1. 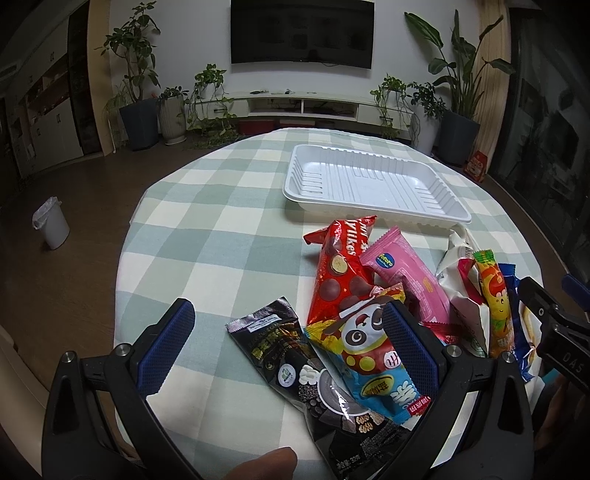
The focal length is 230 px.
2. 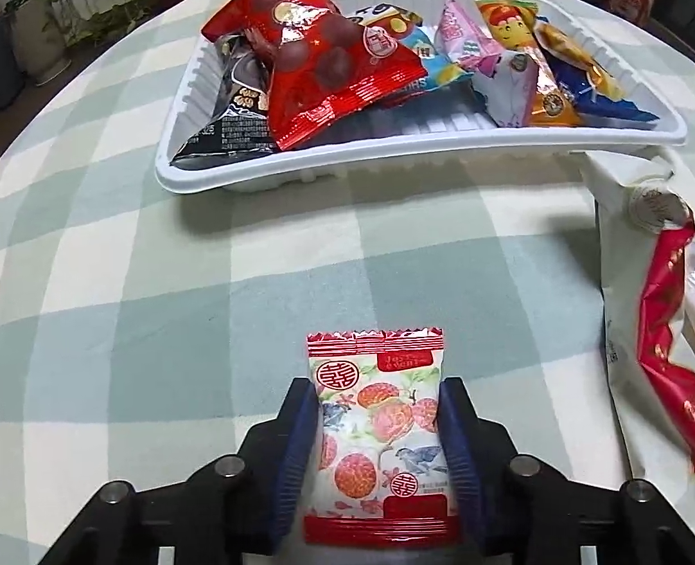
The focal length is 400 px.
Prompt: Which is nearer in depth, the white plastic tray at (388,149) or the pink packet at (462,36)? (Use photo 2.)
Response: white plastic tray

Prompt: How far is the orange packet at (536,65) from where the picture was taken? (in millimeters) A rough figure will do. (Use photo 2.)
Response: 160

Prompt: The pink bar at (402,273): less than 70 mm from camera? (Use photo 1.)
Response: No.

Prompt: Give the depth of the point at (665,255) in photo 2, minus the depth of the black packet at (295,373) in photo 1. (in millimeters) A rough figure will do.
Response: -25

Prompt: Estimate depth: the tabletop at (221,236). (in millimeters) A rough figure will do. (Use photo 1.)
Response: 266

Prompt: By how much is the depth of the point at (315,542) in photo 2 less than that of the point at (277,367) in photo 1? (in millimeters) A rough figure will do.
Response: 30

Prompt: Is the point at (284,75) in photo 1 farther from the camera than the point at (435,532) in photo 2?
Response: Yes.

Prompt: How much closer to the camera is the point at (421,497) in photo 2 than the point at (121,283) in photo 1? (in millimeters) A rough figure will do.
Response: 100

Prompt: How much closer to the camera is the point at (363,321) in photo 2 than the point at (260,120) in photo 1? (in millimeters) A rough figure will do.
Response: 1901

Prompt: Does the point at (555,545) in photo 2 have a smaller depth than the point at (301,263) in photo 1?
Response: Yes.

